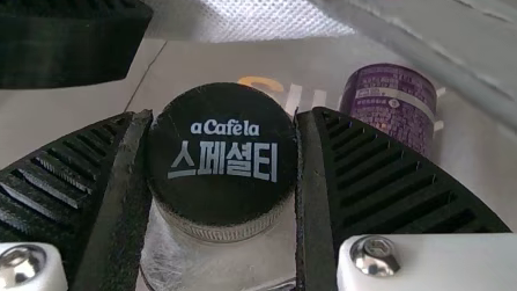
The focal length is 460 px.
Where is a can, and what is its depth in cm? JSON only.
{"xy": [408, 102], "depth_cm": 24.1}
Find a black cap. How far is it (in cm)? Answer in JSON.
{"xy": [223, 140], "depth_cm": 10.8}
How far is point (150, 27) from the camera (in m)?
0.115
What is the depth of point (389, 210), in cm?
8.0
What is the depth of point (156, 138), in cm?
11.0
